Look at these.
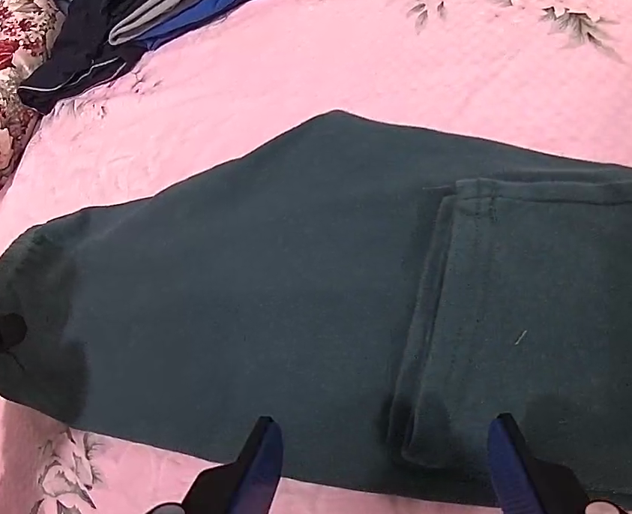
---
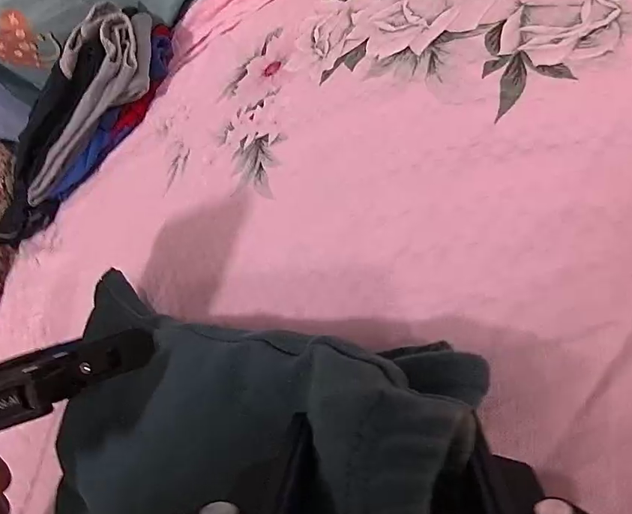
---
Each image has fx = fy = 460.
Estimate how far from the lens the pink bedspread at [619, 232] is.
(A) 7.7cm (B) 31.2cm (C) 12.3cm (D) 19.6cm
C

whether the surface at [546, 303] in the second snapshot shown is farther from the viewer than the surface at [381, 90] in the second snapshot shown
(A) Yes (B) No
B

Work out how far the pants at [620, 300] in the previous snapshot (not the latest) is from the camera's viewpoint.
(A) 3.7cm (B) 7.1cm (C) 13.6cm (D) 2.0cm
C

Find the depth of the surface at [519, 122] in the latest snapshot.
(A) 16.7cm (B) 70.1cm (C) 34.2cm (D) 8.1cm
A

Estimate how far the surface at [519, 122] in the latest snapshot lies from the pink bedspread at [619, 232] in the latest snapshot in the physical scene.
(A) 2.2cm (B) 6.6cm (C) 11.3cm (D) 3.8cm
B

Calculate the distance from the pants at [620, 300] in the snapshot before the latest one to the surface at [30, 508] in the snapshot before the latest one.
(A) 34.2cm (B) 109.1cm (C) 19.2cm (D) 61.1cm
A

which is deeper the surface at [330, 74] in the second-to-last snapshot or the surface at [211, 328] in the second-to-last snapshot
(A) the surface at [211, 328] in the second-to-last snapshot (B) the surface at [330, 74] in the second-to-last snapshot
B

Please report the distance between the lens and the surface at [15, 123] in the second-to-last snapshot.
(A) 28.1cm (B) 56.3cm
B

